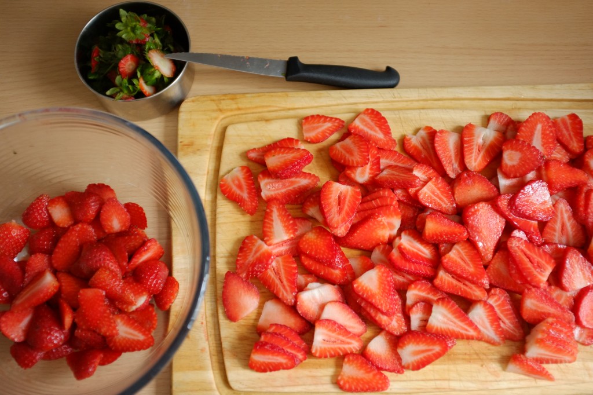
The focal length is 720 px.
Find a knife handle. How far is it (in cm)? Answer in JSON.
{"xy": [340, 75], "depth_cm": 61.0}
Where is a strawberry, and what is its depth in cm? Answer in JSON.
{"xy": [286, 186], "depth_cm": 57.4}
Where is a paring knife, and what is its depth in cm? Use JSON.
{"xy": [297, 70], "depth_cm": 60.6}
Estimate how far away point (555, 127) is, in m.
0.60
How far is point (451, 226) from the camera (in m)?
0.56
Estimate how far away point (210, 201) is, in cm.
58.7
